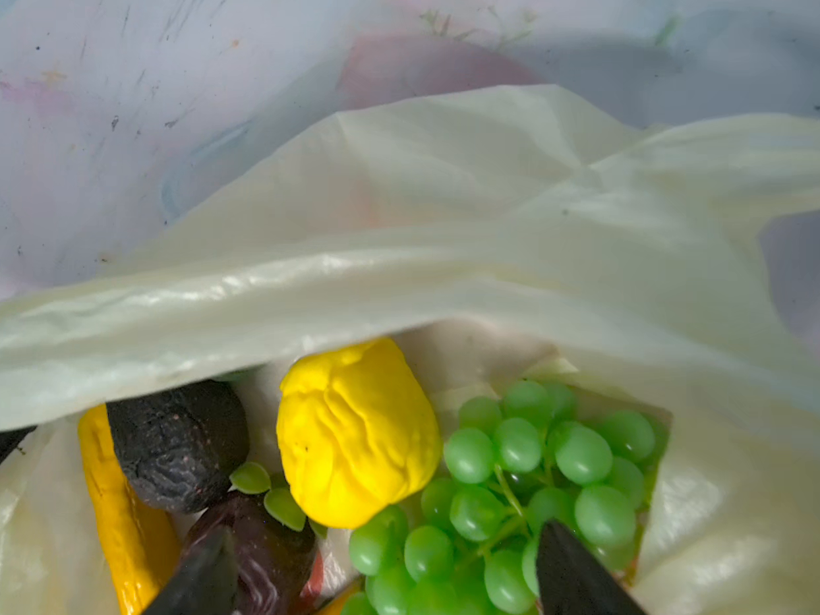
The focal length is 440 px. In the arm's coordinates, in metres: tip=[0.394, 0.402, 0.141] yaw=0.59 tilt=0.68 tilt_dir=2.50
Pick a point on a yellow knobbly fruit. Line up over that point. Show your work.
Yellow knobbly fruit: at (358, 430)
Spot straight below the gripper: (428, 470)
Error right in the image ~ -0.023 m
Error up in the image ~ 0.014 m
Image right, in the arm's axes = (cos(yaw), sin(yaw)) = (cos(0.59), sin(0.59)) = (0.831, 0.556)
Image up, in the arm's axes = (-sin(yaw), cos(yaw)) = (-0.556, 0.831)
Move = error right * image right + error up * image up = -0.023 * (0.831, 0.556) + 0.014 * (-0.556, 0.831) = (-0.027, -0.001) m
Goal = tip + move = (0.394, 0.402) + (-0.027, -0.001) = (0.367, 0.401) m
Distance to move = sqrt((-0.027)**2 + (-0.001)**2) = 0.027 m
Lined up already (within 0.02 m)? 0.027 >= 0.02, so no
